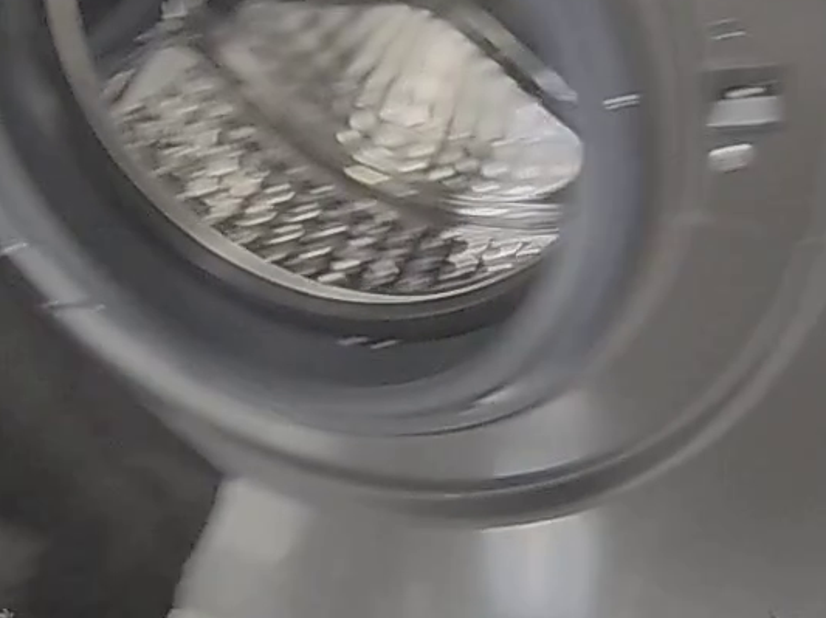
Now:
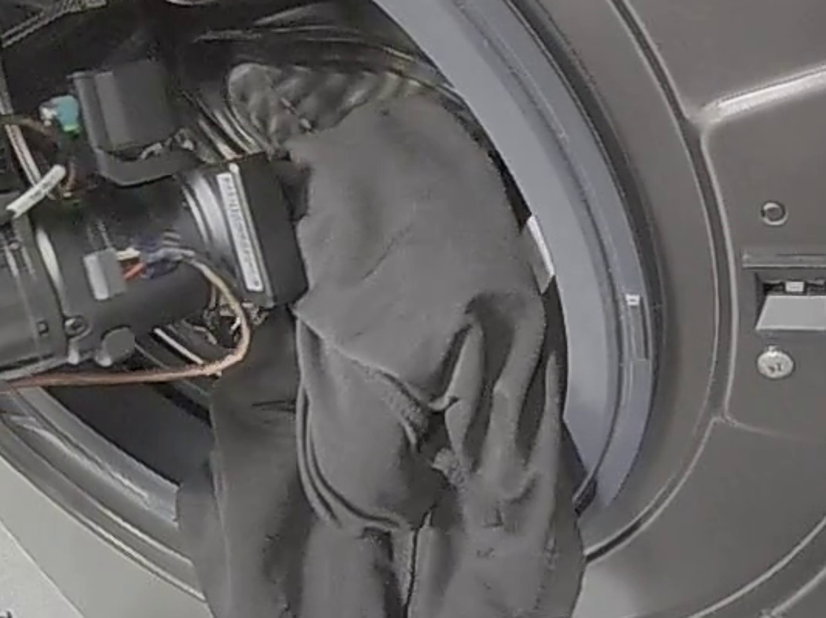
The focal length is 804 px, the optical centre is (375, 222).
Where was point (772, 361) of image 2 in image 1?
[731, 154]
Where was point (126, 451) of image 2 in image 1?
[163, 317]
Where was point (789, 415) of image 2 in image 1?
[746, 207]
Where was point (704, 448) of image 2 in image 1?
[679, 244]
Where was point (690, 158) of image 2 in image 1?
out of view
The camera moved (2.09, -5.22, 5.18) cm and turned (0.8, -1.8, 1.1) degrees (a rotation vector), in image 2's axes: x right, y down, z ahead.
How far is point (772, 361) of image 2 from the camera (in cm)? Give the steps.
Match in image 1: (731, 154)
Lens distortion: too large to triangulate
Depth by eye: about 17.9 cm
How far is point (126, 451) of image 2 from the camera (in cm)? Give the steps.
Match in image 1: (163, 317)
Lens distortion: too large to triangulate
Depth by eye: about 36.8 cm
